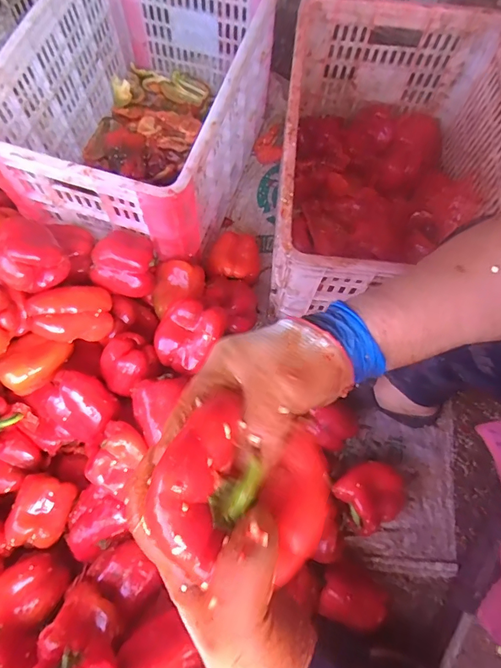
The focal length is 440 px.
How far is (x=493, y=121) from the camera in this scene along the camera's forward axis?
74.0 centimetres

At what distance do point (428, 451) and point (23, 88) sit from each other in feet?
2.97

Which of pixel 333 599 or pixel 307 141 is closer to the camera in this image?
pixel 333 599

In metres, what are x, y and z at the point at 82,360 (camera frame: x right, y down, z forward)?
(-0.268, 0.042, 0.689)

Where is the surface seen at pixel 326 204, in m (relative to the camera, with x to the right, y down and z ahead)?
(0.151, -0.259, 0.874)

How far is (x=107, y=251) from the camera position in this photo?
66.1 centimetres

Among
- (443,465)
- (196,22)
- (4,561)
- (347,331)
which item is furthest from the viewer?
(196,22)

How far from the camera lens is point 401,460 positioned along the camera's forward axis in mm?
767

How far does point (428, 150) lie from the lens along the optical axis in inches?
35.41

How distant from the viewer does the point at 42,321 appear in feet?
2.04

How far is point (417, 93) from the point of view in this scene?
0.87 m

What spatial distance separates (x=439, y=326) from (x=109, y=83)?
2.952 feet

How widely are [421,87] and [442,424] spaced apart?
2.127 ft

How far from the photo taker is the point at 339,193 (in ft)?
2.82

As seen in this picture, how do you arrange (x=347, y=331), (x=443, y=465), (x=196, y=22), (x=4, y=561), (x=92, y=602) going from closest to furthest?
(x=347, y=331), (x=92, y=602), (x=4, y=561), (x=443, y=465), (x=196, y=22)

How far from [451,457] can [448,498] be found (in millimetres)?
67

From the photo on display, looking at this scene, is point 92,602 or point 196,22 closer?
point 92,602

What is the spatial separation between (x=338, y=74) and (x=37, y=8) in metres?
0.53

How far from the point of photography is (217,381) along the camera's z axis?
29.2 centimetres

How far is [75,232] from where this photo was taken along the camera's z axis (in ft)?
2.37

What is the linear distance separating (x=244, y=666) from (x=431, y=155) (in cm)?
94.5

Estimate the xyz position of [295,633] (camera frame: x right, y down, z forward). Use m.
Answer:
(0.025, 0.170, 0.253)

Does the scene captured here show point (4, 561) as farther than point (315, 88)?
No
